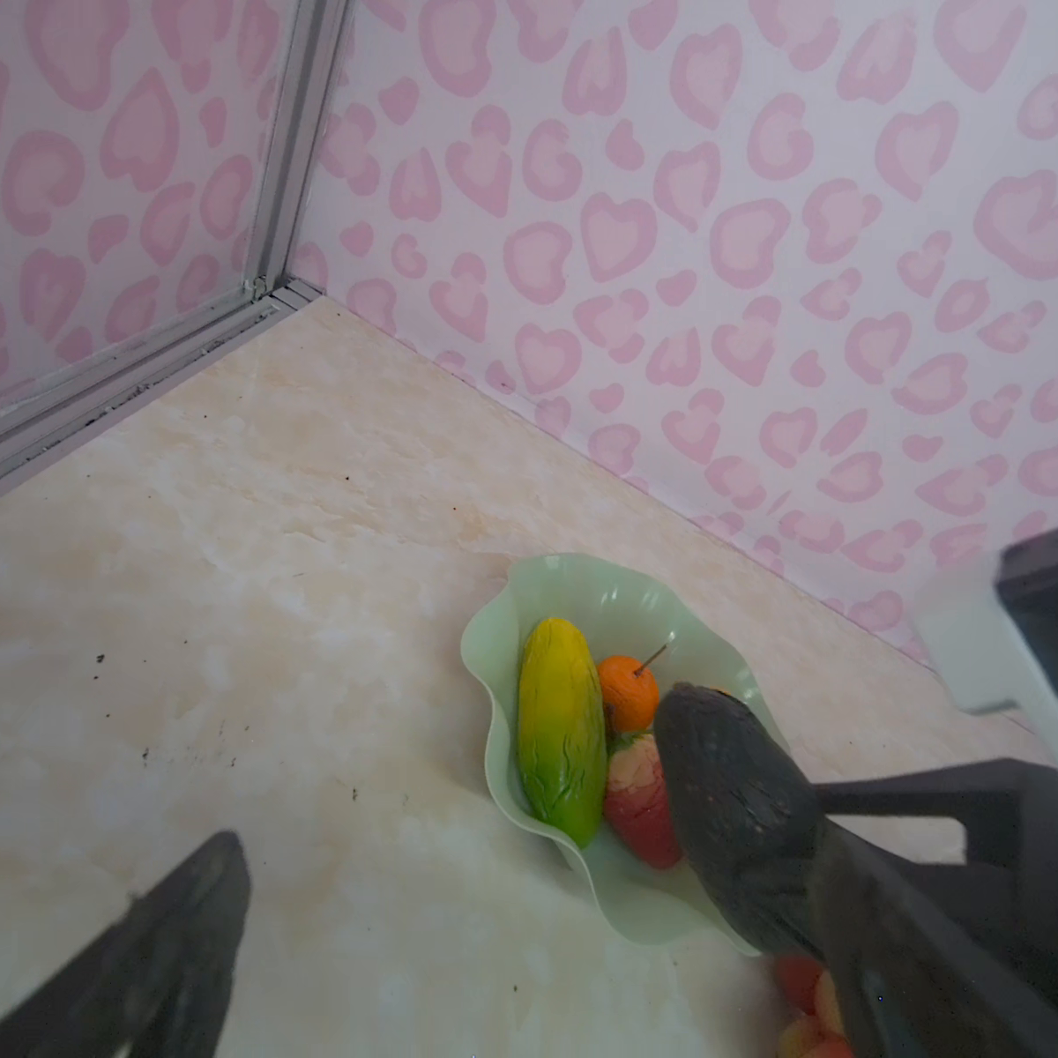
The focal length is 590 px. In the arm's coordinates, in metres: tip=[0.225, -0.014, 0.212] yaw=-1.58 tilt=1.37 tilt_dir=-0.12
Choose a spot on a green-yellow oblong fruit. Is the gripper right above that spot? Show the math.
Green-yellow oblong fruit: pixel (562, 721)
Going straight down, the gripper lands: below the image
Offset right in the image: about 0.110 m
Offset up in the image: about 0.150 m
Image right, in the arm's axes = (cos(yaw), sin(yaw)) = (cos(-1.58), sin(-1.58)) = (-0.009, -1.000)
Image up, in the arm's axes = (-sin(yaw), cos(yaw)) = (1.000, -0.009)
Move = offset right * image right + offset up * image up = 0.110 * (-0.009, -1.000) + 0.150 * (1.000, -0.009) = (0.149, -0.111) m
New position = tip + move = (0.225, -0.014) + (0.149, -0.111) = (0.374, -0.125) m
Distance to move = sqrt(0.149^2 + (-0.111)^2) = 0.186 m
Lined up (within 0.02 m)? 0.186 >= 0.02, so no
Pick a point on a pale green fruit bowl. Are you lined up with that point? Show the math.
Pale green fruit bowl: pixel (627, 611)
Going straight down, the gripper lands: below the image
Offset right in the image: about 0.171 m
Offset up in the image: about 0.253 m
Image right, in the arm's axes = (cos(yaw), sin(yaw)) = (cos(-1.58), sin(-1.58)) = (-0.009, -1.000)
Image up, in the arm's axes = (-sin(yaw), cos(yaw)) = (1.000, -0.009)
Move = offset right * image right + offset up * image up = 0.171 * (-0.009, -1.000) + 0.253 * (1.000, -0.009) = (0.251, -0.173) m
New position = tip + move = (0.225, -0.014) + (0.251, -0.173) = (0.476, -0.187) m
Distance to move = sqrt(0.251^2 + (-0.173)^2) = 0.305 m
Lined up (within 0.02 m)? 0.305 >= 0.02, so no
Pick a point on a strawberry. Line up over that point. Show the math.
Strawberry: pixel (638, 813)
Going straight down, the gripper lands: below the image
Offset right in the image: about 0.164 m
Offset up in the image: about 0.119 m
Image right, in the arm's axes = (cos(yaw), sin(yaw)) = (cos(-1.58), sin(-1.58)) = (-0.009, -1.000)
Image up, in the arm's axes = (-sin(yaw), cos(yaw)) = (1.000, -0.009)
Move = offset right * image right + offset up * image up = 0.164 * (-0.009, -1.000) + 0.119 * (1.000, -0.009) = (0.118, -0.165) m
New position = tip + move = (0.225, -0.014) + (0.118, -0.165) = (0.343, -0.179) m
Distance to move = sqrt(0.118^2 + (-0.165)^2) = 0.203 m
Lined up already (within 0.02 m)? 0.203 >= 0.02, so no
